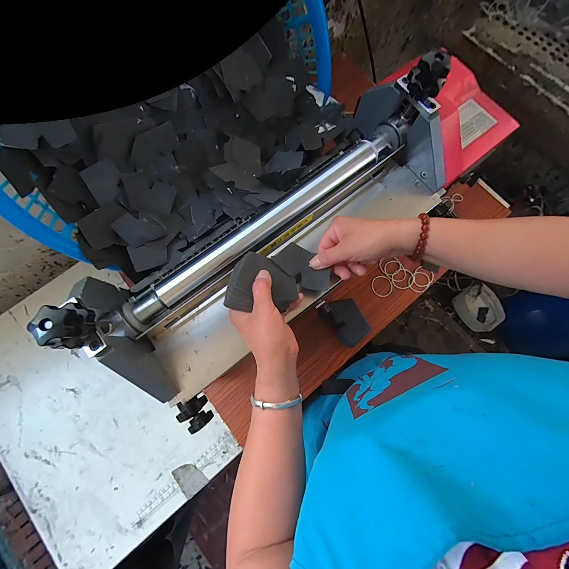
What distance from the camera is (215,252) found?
1.215 feet

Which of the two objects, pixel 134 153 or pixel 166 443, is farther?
pixel 166 443

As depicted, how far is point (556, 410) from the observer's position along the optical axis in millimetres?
163

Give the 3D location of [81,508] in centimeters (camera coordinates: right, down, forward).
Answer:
(-38.1, 42.1, 49.5)

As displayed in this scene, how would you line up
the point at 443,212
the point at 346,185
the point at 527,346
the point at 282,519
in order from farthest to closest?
1. the point at 527,346
2. the point at 443,212
3. the point at 346,185
4. the point at 282,519

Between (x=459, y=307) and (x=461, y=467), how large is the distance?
4.304ft

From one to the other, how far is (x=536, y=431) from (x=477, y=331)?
1.318 m

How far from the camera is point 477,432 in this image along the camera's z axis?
171 mm

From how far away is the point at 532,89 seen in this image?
62.5 cm

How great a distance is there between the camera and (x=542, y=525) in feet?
0.413

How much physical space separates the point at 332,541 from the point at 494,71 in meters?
0.971

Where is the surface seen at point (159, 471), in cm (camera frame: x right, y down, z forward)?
(-24.1, 36.2, 51.0)

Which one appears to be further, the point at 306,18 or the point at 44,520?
the point at 44,520

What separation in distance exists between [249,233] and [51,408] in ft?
1.796

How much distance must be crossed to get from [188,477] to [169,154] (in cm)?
60.7

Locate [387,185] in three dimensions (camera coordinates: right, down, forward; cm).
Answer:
(17.0, -16.4, 43.6)

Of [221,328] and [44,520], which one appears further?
[44,520]

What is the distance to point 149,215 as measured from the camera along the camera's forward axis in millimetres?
459

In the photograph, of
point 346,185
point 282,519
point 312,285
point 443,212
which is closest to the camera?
point 282,519

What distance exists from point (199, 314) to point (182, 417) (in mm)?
145

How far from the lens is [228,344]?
1.218 ft

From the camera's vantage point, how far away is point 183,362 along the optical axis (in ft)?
1.218

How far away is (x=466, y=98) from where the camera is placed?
19.07 inches
